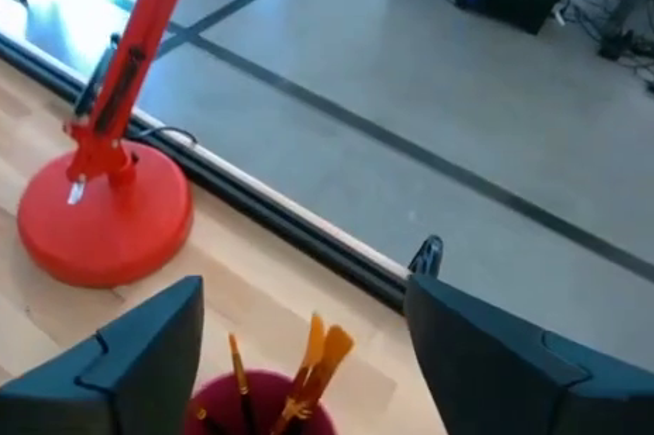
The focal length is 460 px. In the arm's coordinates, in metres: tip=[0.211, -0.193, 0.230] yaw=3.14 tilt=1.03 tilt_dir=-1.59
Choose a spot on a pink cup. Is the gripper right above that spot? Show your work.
Pink cup: pixel (253, 428)
Going straight down, the gripper lands at: (289, 423)
Gap right in the picture ~ -0.016 m
Gap up in the picture ~ 0.002 m
Picture right, in the arm's axes = (cos(yaw), sin(yaw)) = (cos(3.14), sin(3.14)) = (-1.000, 0.002)
Picture up, in the arm's axes = (-sin(yaw), cos(yaw)) = (-0.002, -1.000)
Move = gap right * picture right + gap up * picture up = -0.016 * (-1.000, 0.002) + 0.002 * (-0.002, -1.000) = (0.016, -0.002) m
Goal = tip + move = (0.211, -0.193) + (0.016, -0.002) = (0.227, -0.195) m
Distance to move = sqrt(0.016**2 + (-0.002)**2) = 0.016 m
Lined up (within 0.02 m)? 0.016 < 0.02, so yes
